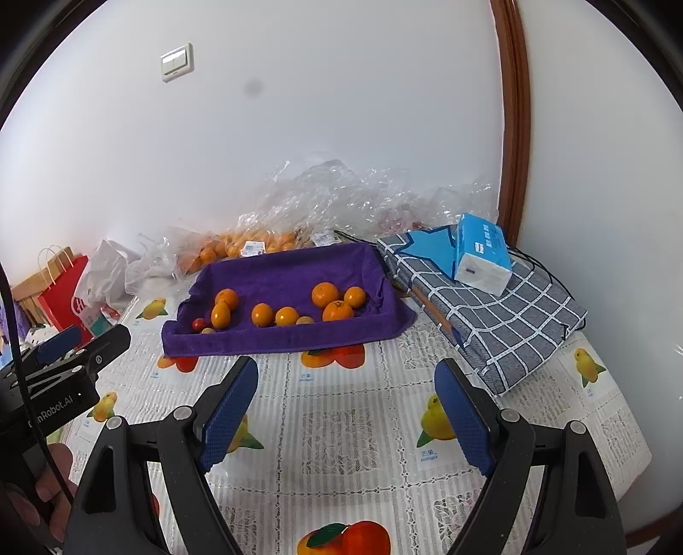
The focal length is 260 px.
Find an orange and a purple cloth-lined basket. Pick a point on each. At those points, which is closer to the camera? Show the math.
Orange: pixel (323, 293), depth ≈ 39.0 cm
Purple cloth-lined basket: pixel (281, 280), depth ≈ 47.6 cm
Compare the depths: 39.0 < 47.6
Answer: orange
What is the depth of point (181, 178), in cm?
52.8
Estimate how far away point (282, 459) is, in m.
0.224
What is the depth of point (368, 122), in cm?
50.0
